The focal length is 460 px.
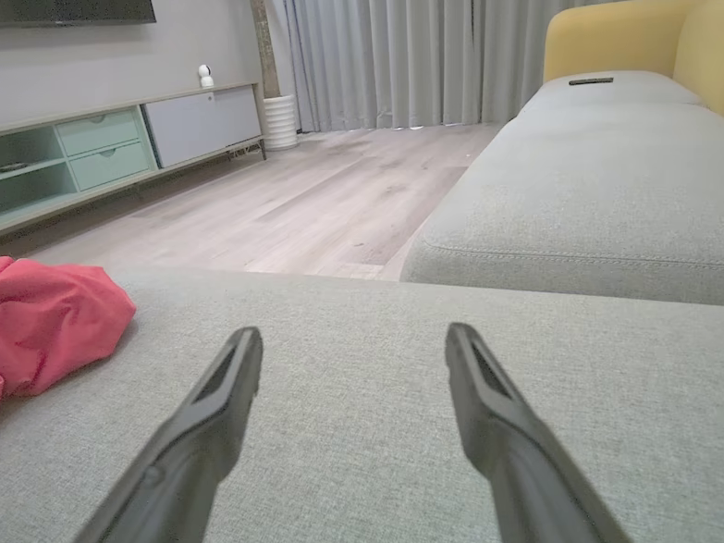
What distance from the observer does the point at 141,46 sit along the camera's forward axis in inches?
102.75

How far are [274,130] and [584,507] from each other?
3.529 m

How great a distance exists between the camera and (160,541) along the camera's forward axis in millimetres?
58

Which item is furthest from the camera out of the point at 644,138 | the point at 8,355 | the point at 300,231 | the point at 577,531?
the point at 300,231

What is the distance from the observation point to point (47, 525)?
207 mm

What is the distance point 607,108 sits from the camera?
1.205 meters

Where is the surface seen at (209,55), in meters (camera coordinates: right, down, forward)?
(-1.018, -1.440, 3.095)

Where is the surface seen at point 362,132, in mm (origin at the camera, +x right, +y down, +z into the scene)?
(-3, -1132, 3826)

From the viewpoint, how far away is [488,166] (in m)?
0.847

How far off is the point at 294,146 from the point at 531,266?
3175 mm

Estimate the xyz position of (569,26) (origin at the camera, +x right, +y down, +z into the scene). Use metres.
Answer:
(1.059, -1.254, 2.430)

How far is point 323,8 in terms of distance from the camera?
368.6 cm

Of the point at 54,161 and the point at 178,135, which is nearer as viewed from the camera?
the point at 54,161

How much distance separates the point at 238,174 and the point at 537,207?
2.462 metres

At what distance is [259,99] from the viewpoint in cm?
306.7

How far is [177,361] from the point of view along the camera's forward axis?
322 millimetres

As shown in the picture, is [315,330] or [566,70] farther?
[566,70]

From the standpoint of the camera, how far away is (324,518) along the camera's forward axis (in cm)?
19.3

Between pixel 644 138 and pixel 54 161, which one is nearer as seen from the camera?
pixel 644 138

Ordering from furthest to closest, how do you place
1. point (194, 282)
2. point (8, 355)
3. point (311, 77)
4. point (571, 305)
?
point (311, 77) → point (194, 282) → point (571, 305) → point (8, 355)

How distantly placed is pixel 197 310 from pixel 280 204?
1724mm

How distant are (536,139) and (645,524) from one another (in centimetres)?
90.7

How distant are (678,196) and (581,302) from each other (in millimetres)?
336
